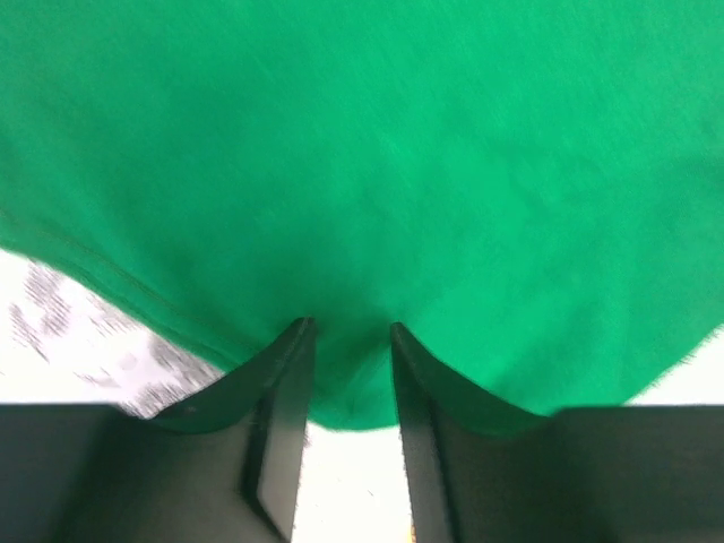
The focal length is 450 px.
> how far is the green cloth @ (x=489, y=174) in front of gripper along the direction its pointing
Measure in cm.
Approximately 3.0 cm
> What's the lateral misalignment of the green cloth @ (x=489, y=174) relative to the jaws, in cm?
Right 4.3 cm
